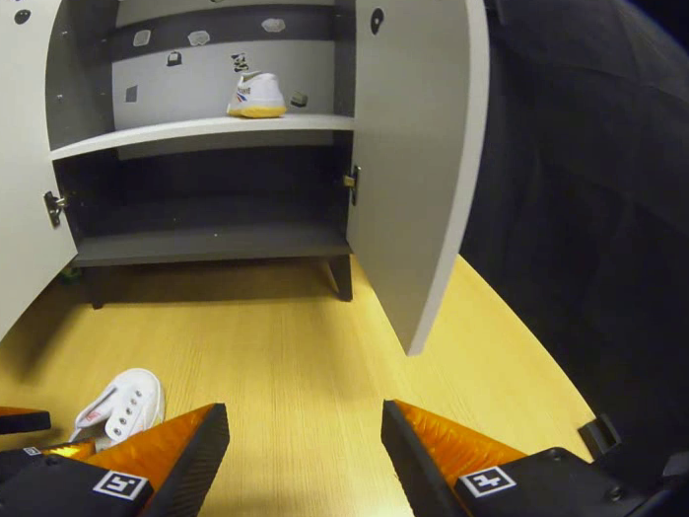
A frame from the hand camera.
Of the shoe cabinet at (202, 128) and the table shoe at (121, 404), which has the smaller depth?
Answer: It's the table shoe.
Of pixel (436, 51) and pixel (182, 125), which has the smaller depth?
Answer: It's pixel (436, 51).
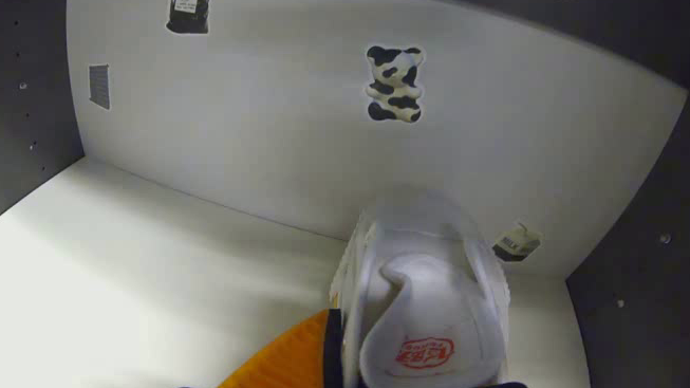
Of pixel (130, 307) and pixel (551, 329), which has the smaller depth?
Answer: It's pixel (130, 307).
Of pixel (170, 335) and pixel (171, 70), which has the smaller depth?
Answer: It's pixel (170, 335).
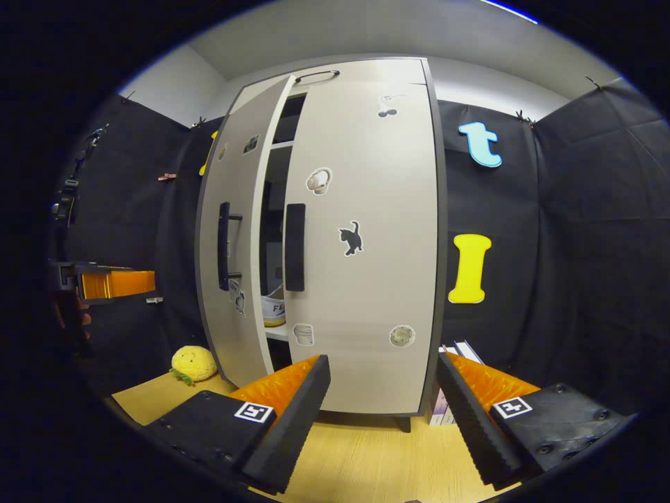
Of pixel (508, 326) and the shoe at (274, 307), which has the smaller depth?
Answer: It's the shoe at (274, 307).
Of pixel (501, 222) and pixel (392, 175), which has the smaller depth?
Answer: It's pixel (392, 175).
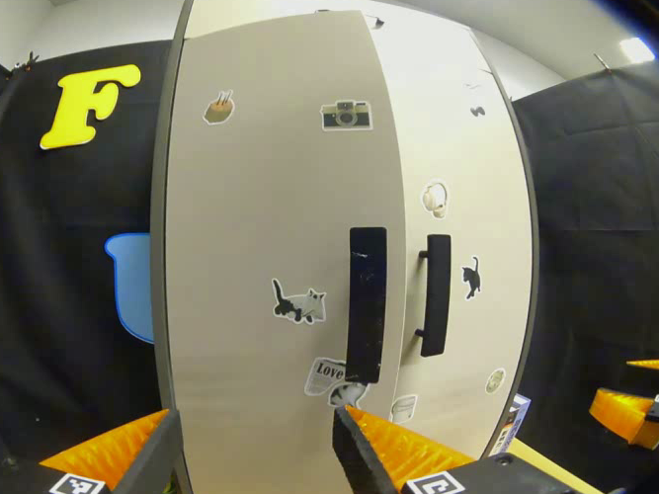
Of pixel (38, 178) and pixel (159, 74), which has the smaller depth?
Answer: It's pixel (38, 178).
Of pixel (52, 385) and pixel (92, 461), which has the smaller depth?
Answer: It's pixel (92, 461).
